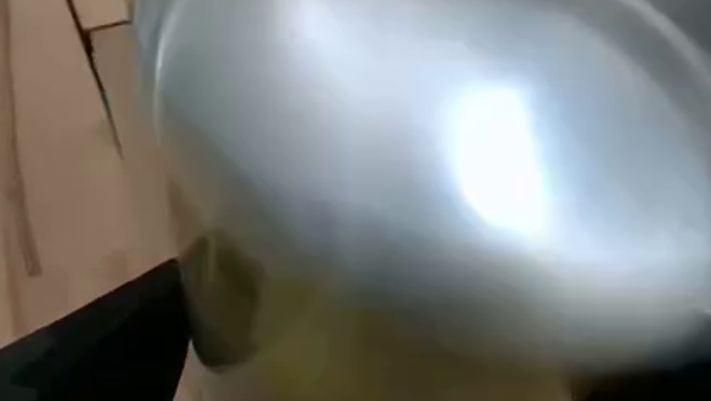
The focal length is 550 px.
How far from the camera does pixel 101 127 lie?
0.720ft

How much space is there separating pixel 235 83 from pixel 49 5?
0.736ft

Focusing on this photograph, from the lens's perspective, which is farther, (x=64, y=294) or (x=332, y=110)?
(x=64, y=294)

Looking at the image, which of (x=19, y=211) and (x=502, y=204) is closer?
(x=502, y=204)

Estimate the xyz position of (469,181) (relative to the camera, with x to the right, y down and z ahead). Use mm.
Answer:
(17, -3, 81)

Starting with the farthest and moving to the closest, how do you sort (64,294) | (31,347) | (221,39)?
(64,294), (221,39), (31,347)

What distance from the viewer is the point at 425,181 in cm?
8.1

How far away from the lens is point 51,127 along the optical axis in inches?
8.54

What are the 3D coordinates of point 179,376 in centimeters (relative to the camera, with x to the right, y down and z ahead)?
(-3.1, 3.1, 9.5)

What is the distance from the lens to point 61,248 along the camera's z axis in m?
0.190

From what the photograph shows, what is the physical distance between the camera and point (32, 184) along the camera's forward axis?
202mm

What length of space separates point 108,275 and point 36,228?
0.114ft

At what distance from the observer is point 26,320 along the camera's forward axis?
0.574 ft

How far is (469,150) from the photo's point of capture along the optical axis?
0.273 ft

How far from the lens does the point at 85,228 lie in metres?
0.195

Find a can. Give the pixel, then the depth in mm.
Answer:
(464, 181), 81 mm

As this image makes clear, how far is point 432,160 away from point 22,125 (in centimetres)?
20.1
